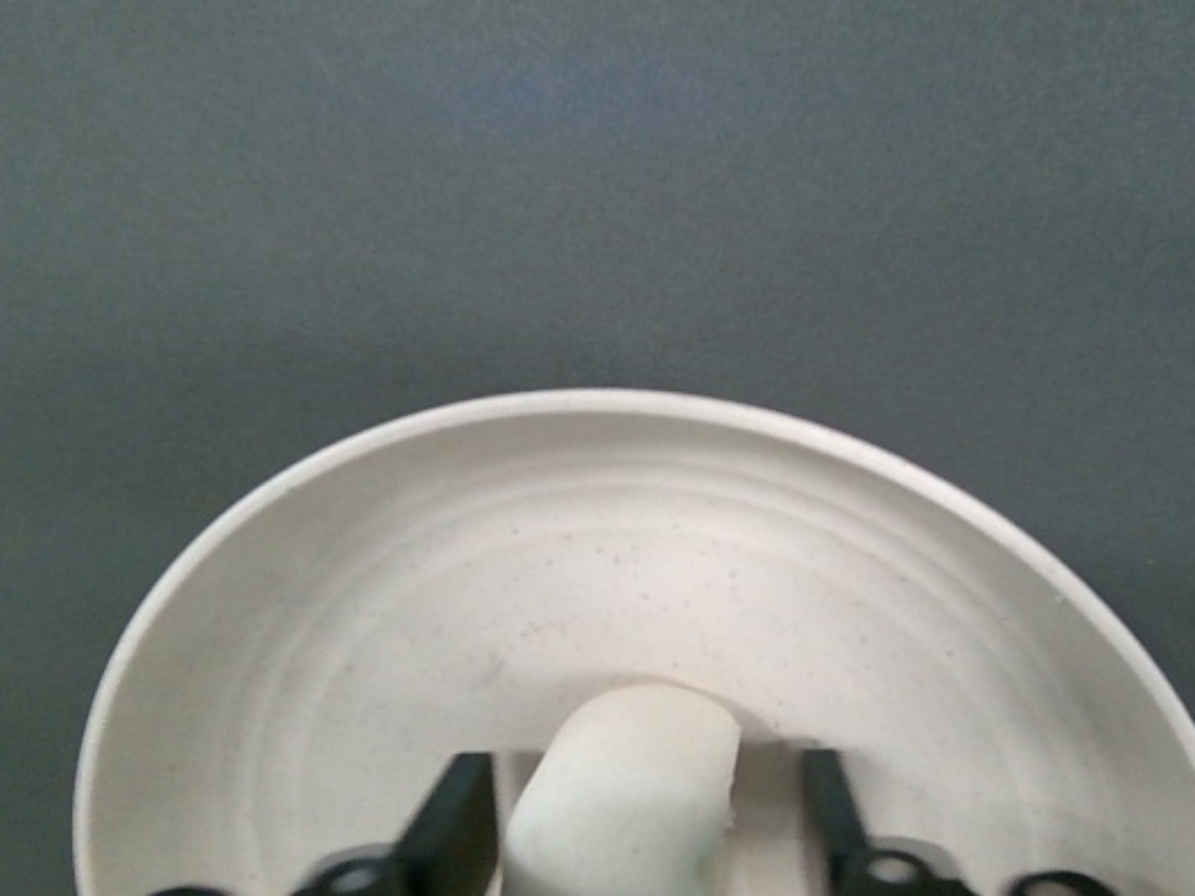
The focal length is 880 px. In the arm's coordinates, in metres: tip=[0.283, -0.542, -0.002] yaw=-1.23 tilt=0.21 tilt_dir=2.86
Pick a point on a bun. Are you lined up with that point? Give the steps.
Bun: pixel (619, 851)
Where the gripper would land: (649, 832)
Offset right in the picture ~ 0.001 m
Offset up in the picture ~ 0.019 m, after correcting for the viewing angle (in raw pixels, the point is below the landing spot)
Picture right, in the arm's axes = (cos(yaw), sin(yaw)) = (cos(-1.23), sin(-1.23)) = (0.334, -0.942)
Picture up, in the arm's axes = (-sin(yaw), cos(yaw)) = (0.942, 0.334)
Move = offset right * picture right + offset up * picture up = 0.001 * (0.334, -0.942) + 0.019 * (0.942, 0.334) = (0.018, 0.005) m
Goal = tip + move = (0.283, -0.542) + (0.018, 0.005) = (0.301, -0.537) m
Length of the move = sqrt(0.018**2 + 0.005**2) = 0.019 m
Lined up (within 0.02 m)? 0.019 < 0.02, so yes
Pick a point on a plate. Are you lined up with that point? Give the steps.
Plate: pixel (652, 539)
Where the gripper would land: (649, 832)
Offset right in the picture ~ 0.002 m
Offset up in the picture ~ 0.057 m
Picture right, in the arm's axes = (cos(yaw), sin(yaw)) = (cos(-1.23), sin(-1.23)) = (0.334, -0.942)
Picture up, in the arm's axes = (-sin(yaw), cos(yaw)) = (0.942, 0.334)
Move = offset right * picture right + offset up * picture up = 0.002 * (0.334, -0.942) + 0.057 * (0.942, 0.334) = (0.054, 0.017) m
Goal = tip + move = (0.283, -0.542) + (0.054, 0.017) = (0.337, -0.525) m
Length of the move = sqrt(0.054**2 + 0.017**2) = 0.057 m
Lined up (within 0.02 m)? 0.057 >= 0.02, so no
